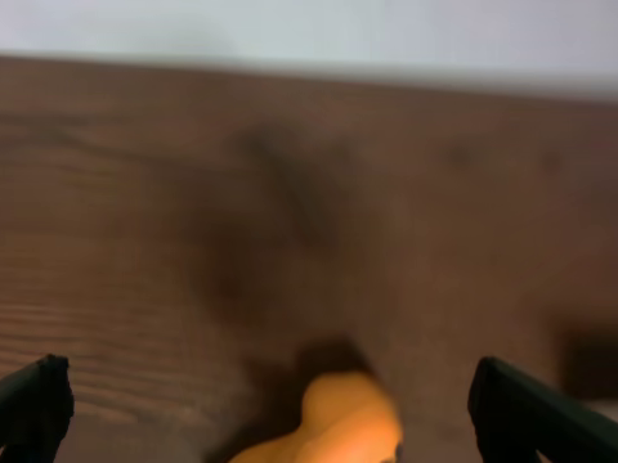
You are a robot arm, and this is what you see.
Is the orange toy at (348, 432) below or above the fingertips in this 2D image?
Below.
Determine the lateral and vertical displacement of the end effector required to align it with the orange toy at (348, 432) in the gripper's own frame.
Right 4.9 cm, down 13.9 cm.
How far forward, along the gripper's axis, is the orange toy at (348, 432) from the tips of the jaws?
9.5 cm.
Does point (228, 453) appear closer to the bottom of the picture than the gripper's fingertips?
Yes.
